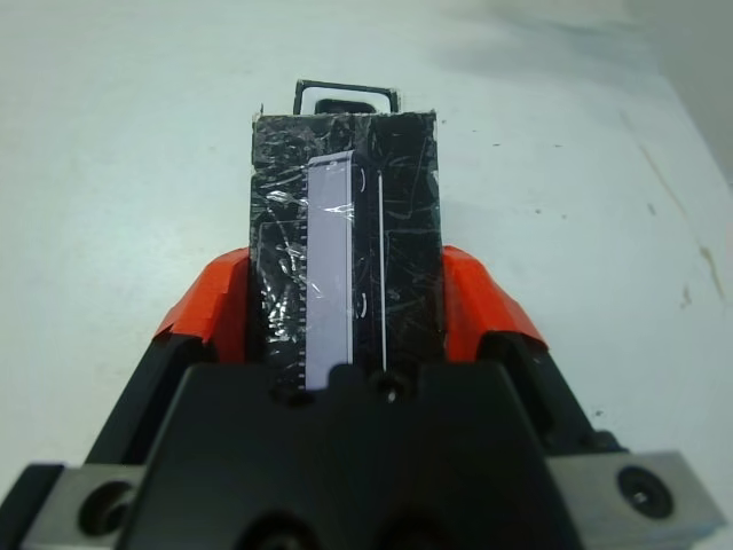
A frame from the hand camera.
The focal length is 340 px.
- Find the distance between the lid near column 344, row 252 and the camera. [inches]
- 4.0 in or so.
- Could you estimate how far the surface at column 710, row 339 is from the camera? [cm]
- Roughly 14.3 cm from the viewpoint.
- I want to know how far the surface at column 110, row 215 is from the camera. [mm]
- About 151 mm.
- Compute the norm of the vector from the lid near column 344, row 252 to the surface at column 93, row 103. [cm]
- Estimated: 17.4 cm.
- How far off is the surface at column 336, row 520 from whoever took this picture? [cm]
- It's 4.1 cm away.
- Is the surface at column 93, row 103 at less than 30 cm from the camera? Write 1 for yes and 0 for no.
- 1
